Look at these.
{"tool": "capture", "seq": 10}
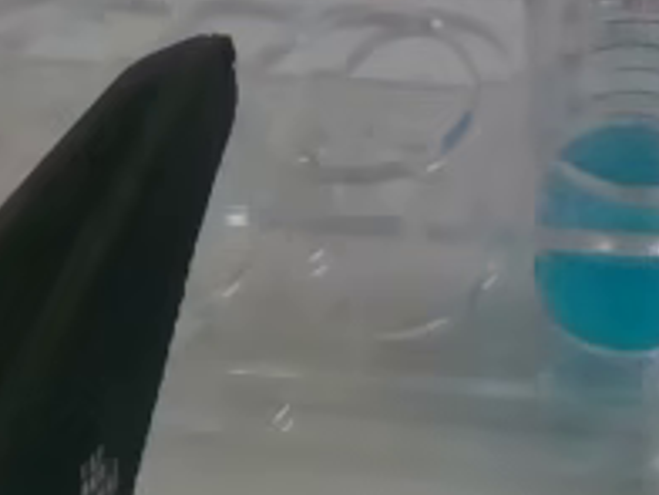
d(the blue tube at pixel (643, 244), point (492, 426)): 2.3 inches.
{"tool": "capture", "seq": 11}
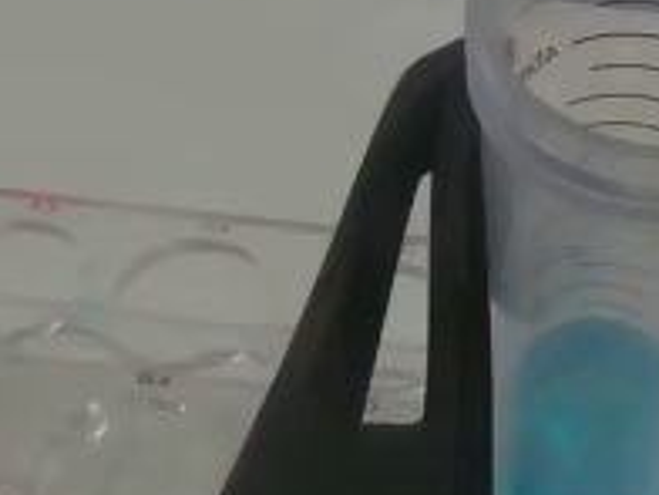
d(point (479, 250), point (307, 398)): 0.9 inches.
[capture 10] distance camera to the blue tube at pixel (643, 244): 5.6 inches.
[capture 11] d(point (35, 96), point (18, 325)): 5.5 inches.
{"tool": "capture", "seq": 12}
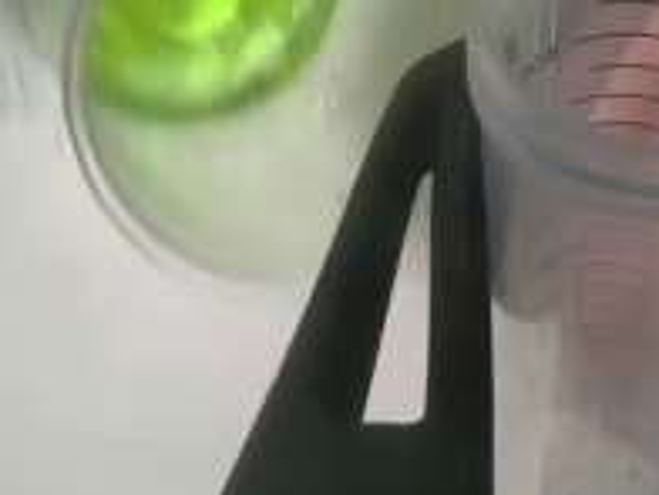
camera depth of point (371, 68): 11.5 inches.
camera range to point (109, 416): 12.1 inches.
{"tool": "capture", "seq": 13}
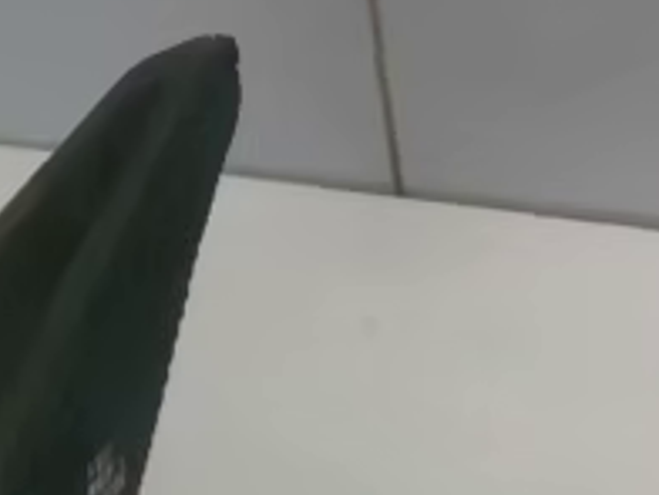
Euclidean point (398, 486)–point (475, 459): 1.1 inches.
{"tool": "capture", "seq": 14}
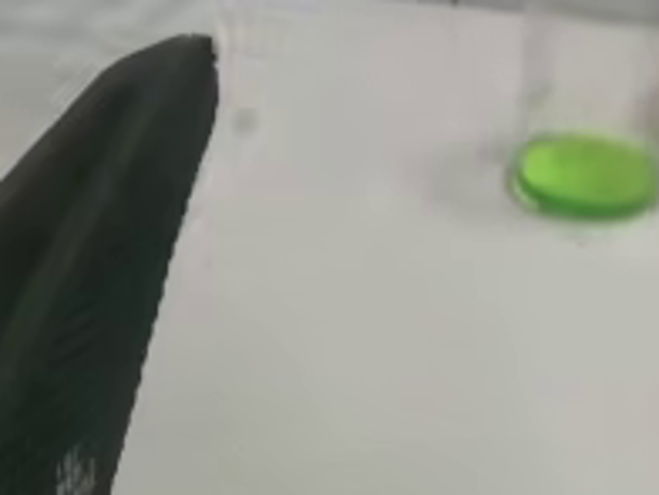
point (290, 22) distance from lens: 27.4 inches.
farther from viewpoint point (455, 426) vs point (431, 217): Point (431, 217).
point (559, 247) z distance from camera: 18.8 inches.
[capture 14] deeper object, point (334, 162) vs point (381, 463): Point (334, 162).
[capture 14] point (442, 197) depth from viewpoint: 20.3 inches.
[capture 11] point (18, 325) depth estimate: 9.9 inches.
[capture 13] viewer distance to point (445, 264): 16.6 inches.
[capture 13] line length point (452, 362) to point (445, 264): 1.7 inches.
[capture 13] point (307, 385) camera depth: 15.7 inches.
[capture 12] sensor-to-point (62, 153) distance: 10.8 inches.
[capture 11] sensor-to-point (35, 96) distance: 14.7 inches.
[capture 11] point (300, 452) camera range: 3.2 inches.
